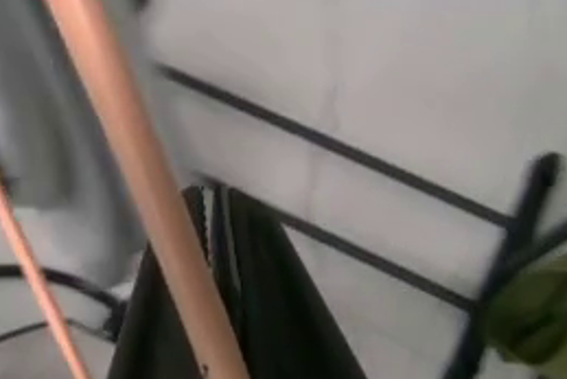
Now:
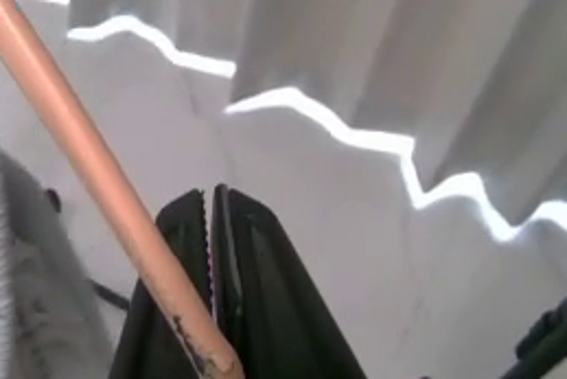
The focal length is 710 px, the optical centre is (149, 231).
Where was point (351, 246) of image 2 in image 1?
[471, 12]
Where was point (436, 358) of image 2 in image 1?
[565, 129]
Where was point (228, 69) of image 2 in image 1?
out of view
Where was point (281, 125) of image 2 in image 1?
out of view
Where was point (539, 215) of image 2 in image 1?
out of view
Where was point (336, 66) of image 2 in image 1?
out of view
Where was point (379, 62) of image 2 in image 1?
out of view
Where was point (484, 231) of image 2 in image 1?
out of view
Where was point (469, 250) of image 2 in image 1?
out of view
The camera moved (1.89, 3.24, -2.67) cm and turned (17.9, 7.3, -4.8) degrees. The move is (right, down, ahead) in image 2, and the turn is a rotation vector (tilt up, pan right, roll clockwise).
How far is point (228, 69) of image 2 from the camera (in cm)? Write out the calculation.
Same point in image 1: out of view, so can't triangulate
Depth by eye ≈ 148.1 cm
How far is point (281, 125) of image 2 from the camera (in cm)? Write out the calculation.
Same point in image 1: out of view, so can't triangulate
Depth by eye ≈ 146.5 cm
